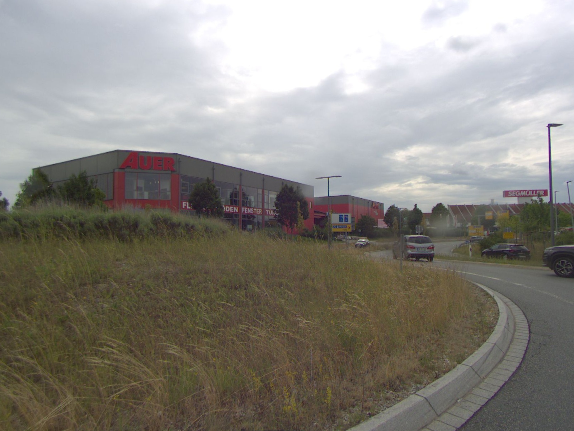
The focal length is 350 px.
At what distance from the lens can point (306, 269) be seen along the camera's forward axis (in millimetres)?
7538

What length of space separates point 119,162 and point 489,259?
137 feet

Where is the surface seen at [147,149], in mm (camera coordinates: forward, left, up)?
(45668, 18299, 8315)

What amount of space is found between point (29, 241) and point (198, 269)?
3.70 meters

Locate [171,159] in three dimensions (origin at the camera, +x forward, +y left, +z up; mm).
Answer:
(46704, 15433, 7148)

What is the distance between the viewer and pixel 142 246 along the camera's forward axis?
303 inches

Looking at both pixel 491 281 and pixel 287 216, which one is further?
pixel 287 216

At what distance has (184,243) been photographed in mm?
8720

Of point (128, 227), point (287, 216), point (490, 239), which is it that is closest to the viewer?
point (128, 227)

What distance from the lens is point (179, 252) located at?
7.60m

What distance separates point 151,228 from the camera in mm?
9238

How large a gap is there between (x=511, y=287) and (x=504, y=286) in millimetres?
350

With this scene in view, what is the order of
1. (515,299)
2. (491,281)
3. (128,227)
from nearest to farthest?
(515,299) → (128,227) → (491,281)

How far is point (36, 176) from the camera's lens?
40340mm

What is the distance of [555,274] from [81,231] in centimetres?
1485

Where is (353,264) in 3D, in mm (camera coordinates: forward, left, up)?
(9997, -1852, -1334)

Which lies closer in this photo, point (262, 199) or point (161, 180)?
point (161, 180)

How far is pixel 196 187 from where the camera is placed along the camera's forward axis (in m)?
42.1

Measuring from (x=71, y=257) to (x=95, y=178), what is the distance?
37.9 meters

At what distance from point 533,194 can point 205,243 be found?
50.4 m

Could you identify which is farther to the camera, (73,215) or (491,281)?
(491,281)

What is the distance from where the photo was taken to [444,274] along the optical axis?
8.85m

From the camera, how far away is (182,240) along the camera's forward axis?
9057 mm
